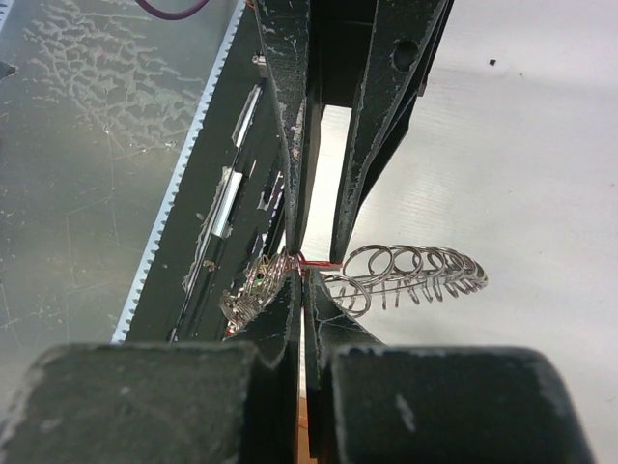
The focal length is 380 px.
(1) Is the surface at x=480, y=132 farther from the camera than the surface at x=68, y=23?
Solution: No
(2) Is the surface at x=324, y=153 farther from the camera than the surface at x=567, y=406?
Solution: Yes
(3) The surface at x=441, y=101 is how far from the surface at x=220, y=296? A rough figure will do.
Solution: Roughly 29 cm
